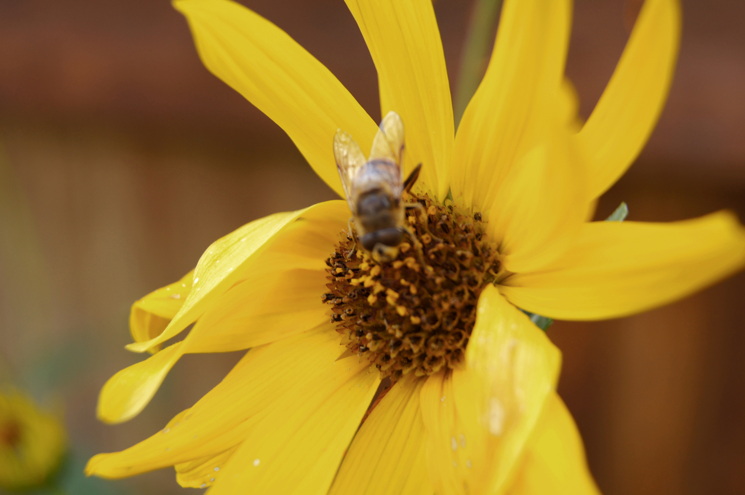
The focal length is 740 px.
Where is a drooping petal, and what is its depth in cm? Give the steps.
Location: (258, 399)
Edges: (88, 473), (367, 364)
Apparent size = √((367 - 88)² + (473 - 364)²) = 300 px
Physical size ≈ 2.9 cm
Depth = focal length × physical size / apparent size = 740 × 2.9 / 300 = 7.2 cm
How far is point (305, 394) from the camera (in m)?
0.073
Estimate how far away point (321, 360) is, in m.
0.076
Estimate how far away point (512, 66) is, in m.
0.060
